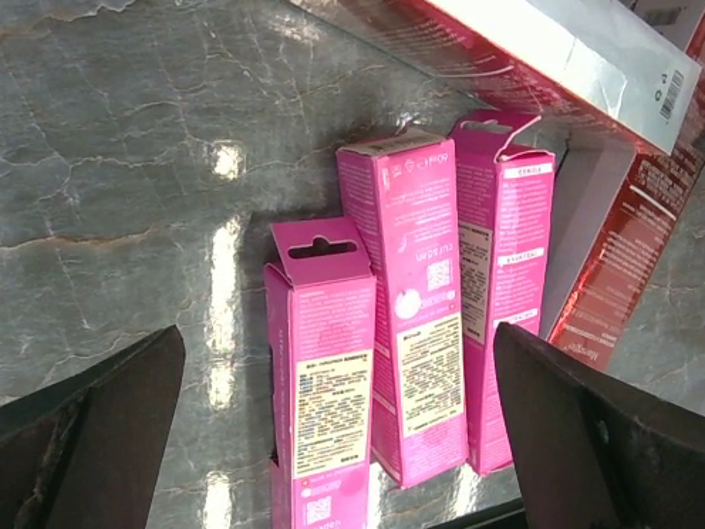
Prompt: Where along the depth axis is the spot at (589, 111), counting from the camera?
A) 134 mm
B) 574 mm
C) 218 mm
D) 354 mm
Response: C

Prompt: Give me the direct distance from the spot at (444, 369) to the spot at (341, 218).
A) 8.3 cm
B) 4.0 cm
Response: A

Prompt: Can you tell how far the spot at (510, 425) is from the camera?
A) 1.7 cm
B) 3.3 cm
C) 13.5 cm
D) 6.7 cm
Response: C

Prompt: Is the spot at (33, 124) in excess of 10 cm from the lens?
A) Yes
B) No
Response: A

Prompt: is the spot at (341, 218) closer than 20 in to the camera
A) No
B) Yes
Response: B

